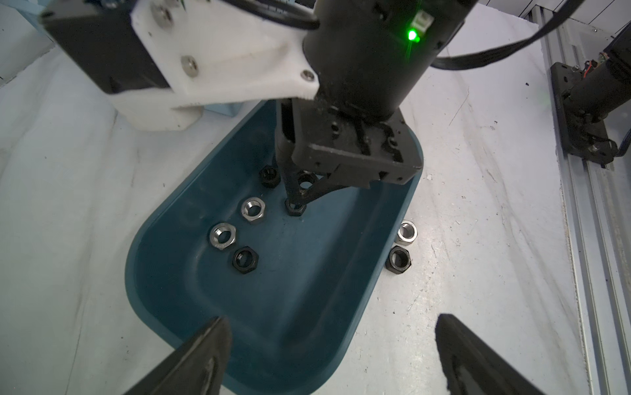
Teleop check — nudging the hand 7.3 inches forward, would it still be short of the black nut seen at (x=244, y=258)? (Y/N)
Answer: N
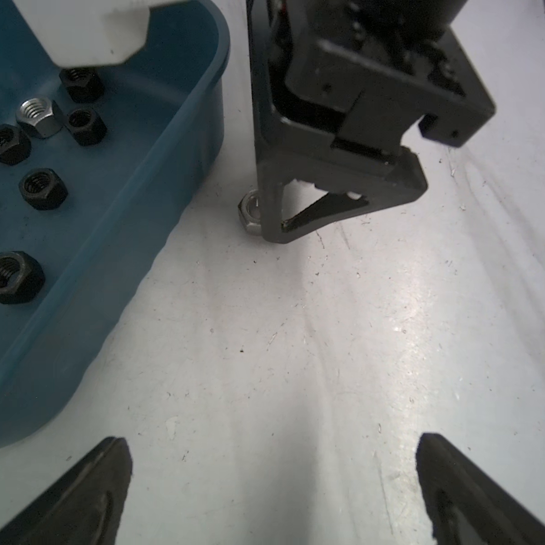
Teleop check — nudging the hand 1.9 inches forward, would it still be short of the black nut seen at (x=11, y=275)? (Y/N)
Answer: Y
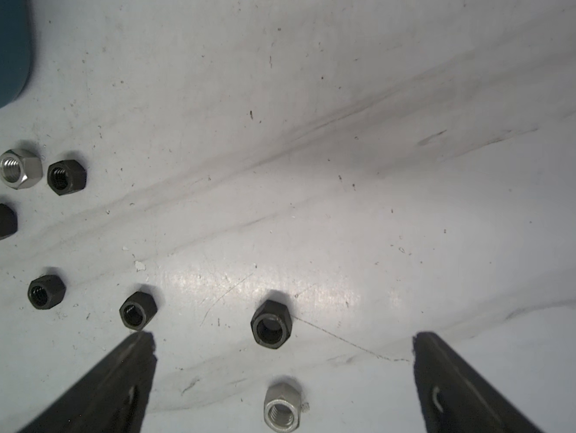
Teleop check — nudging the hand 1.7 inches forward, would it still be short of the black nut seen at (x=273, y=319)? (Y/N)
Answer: Y
